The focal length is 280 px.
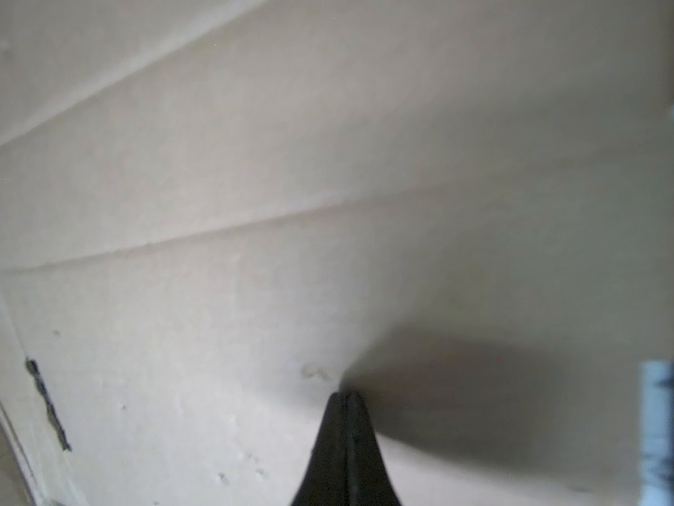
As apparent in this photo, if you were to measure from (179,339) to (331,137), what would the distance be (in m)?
0.100

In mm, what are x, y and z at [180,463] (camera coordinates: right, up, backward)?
(-78, -99, -147)

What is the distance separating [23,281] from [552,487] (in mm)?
246

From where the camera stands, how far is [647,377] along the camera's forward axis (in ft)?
0.210

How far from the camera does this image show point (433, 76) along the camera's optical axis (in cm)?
6.4

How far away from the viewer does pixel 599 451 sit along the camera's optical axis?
0.072m

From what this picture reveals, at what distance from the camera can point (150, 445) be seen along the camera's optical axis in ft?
0.505

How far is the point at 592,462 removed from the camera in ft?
0.240

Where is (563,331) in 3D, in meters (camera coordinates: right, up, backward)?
(0.056, -0.018, -0.068)

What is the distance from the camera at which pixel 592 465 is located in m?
0.073

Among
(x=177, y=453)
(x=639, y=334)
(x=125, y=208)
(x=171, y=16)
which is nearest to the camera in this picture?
(x=639, y=334)

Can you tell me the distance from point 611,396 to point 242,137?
0.384ft

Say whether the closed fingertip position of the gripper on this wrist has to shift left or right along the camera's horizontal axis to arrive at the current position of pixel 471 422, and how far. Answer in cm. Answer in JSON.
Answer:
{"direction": "right", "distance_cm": 3.7}

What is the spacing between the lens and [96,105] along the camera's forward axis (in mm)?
103

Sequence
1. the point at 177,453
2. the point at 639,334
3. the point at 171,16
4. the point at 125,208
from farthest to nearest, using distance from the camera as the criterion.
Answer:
the point at 177,453
the point at 125,208
the point at 171,16
the point at 639,334

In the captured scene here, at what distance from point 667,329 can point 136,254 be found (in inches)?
6.47

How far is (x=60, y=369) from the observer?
0.170 meters

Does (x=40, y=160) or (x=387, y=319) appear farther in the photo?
(x=40, y=160)

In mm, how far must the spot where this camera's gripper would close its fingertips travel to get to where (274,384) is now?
29

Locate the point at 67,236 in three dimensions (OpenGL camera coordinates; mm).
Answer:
(-121, 7, -132)

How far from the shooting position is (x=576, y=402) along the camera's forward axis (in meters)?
0.071

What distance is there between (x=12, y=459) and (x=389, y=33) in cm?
37.0

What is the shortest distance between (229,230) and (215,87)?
4.0cm

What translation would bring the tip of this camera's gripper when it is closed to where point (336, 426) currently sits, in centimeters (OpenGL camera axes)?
(-0.2, 0.5, 1.8)

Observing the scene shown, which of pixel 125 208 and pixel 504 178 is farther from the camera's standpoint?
pixel 125 208

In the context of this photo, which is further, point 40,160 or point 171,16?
point 40,160

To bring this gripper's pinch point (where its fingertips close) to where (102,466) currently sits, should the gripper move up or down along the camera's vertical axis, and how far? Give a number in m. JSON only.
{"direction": "down", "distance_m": 0.075}
